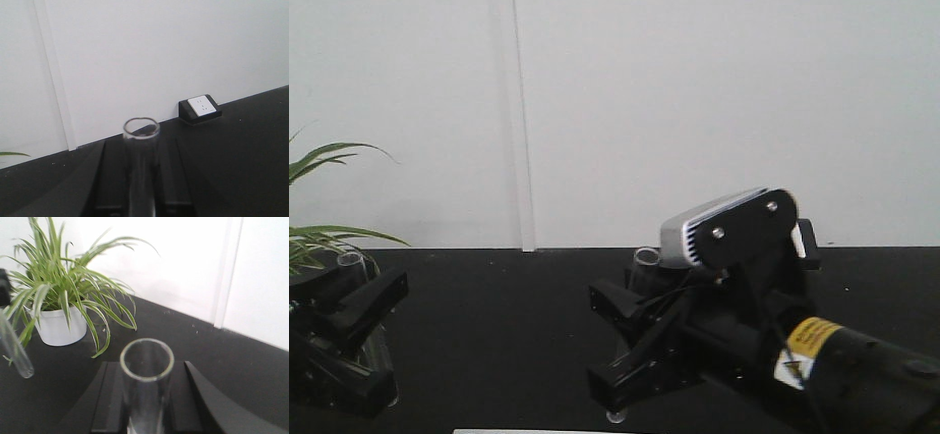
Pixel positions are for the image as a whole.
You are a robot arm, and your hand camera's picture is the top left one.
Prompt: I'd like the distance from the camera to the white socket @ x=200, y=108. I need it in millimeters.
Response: roughly 867 mm

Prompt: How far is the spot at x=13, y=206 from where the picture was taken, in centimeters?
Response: roughly 53.6 cm

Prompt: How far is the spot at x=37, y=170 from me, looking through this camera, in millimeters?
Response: roughly 657 mm

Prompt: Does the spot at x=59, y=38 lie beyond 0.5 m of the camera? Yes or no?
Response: yes

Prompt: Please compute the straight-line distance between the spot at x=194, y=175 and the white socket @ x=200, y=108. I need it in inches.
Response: roughly 31.7 in

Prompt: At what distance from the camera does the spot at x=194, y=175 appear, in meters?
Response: roughly 0.090 m

